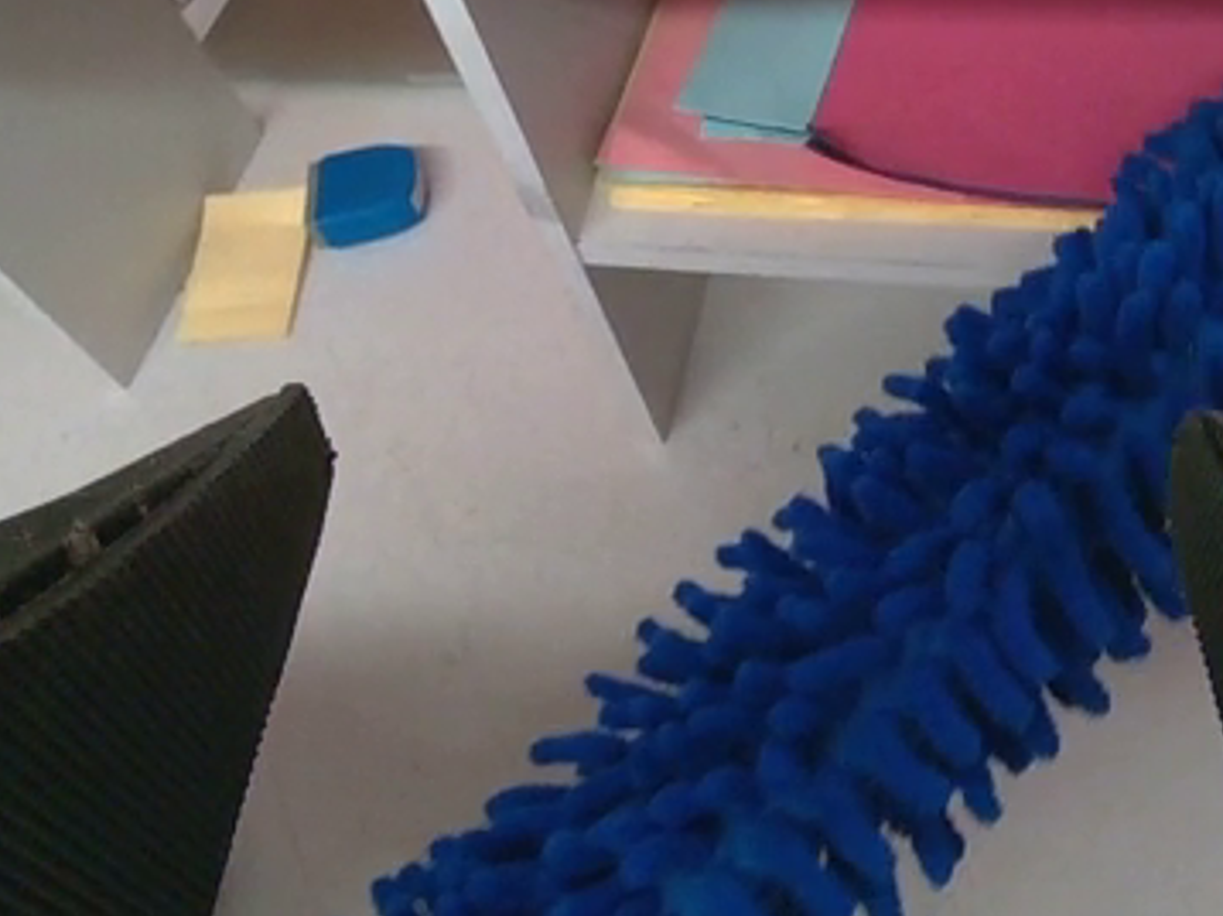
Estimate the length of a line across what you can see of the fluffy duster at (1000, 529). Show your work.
Real size ≈ 7.4 cm
Endpoints: (883, 411), (1128, 659)
Apparent size = √((1128 − 883)² + (659 − 411)²) = 349 px
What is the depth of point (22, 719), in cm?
8.8
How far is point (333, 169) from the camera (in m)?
0.609
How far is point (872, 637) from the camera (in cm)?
25.7
